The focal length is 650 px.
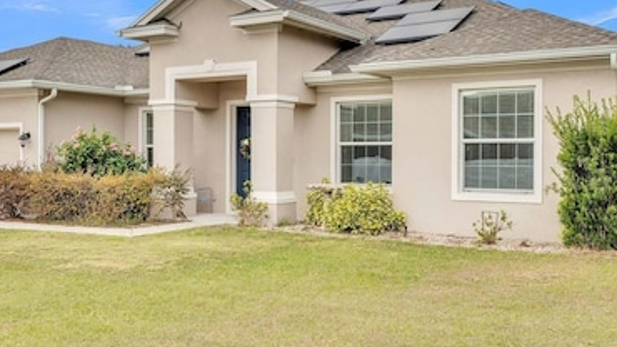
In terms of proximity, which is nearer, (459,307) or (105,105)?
(459,307)

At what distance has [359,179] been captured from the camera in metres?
13.4

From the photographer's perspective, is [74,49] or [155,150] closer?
[155,150]

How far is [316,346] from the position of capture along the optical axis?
525 centimetres

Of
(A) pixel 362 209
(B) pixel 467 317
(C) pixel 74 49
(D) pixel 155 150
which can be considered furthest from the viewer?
(C) pixel 74 49

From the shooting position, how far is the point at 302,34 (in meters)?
13.6

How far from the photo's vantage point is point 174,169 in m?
14.4

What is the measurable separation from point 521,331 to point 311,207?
7711 mm

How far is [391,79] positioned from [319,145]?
225 cm

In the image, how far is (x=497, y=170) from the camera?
11.2 metres

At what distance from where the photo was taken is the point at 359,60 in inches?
528

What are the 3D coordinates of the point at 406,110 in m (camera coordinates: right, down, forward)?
(1.80, -1.16, 11.84)

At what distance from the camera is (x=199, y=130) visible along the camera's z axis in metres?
15.2

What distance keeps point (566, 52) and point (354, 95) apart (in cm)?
451

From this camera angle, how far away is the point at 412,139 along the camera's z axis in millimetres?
11791

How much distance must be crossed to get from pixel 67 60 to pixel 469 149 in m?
11.4

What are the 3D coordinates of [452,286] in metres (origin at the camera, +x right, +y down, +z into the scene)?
(1.65, 1.27, 7.43)

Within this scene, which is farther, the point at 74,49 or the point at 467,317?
the point at 74,49

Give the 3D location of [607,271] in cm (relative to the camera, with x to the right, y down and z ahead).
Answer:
(373, 121, 807)

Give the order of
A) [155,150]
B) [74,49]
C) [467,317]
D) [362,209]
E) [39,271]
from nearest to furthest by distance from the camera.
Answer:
[467,317], [39,271], [362,209], [155,150], [74,49]

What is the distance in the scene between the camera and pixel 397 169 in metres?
12.1

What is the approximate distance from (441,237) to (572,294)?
4497 mm

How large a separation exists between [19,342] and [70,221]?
28.7 ft
